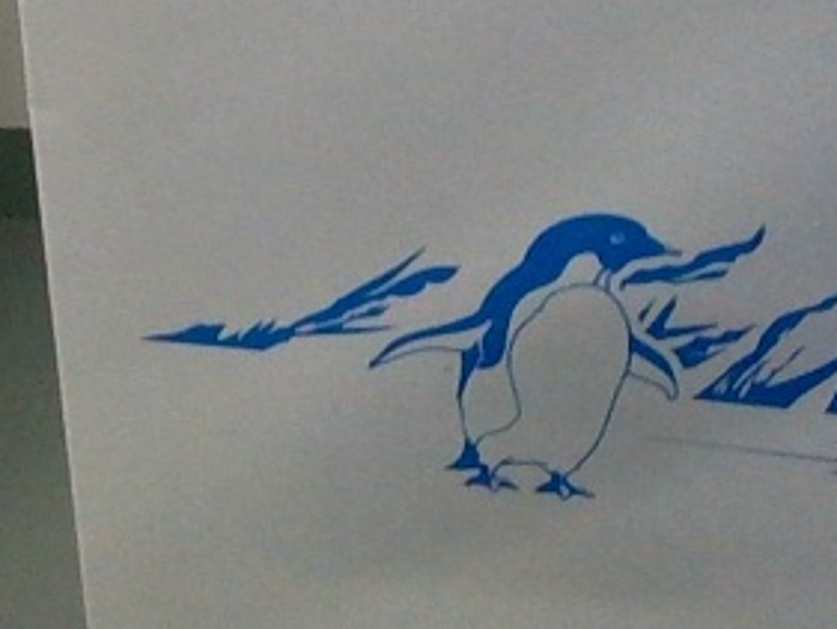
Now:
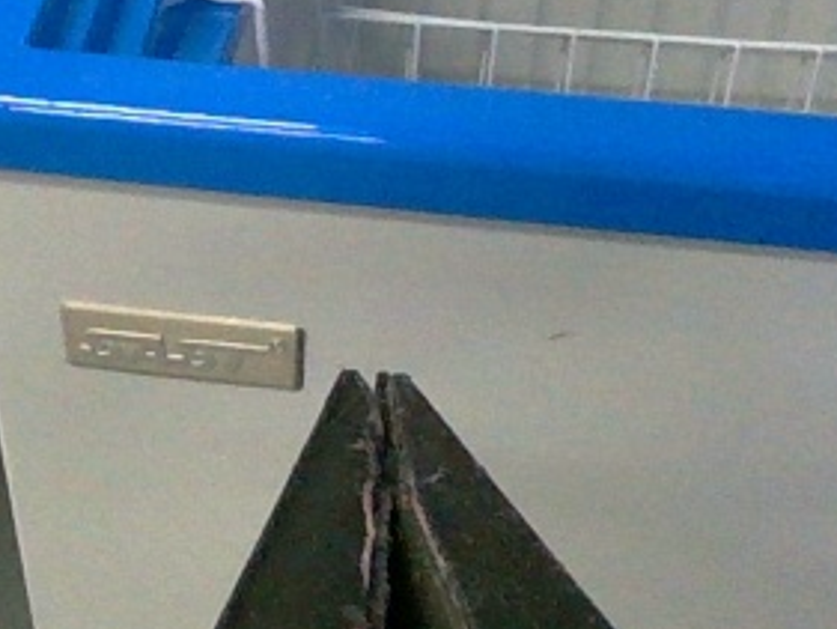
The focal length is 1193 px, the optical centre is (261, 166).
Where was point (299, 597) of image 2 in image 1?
on the gripper
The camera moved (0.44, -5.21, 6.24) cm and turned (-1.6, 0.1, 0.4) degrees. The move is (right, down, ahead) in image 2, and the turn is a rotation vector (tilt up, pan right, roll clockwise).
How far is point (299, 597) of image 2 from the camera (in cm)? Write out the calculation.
Same point in image 1: it moves with the camera, so can't triangulate
Estimated depth ≈ 7.2 cm
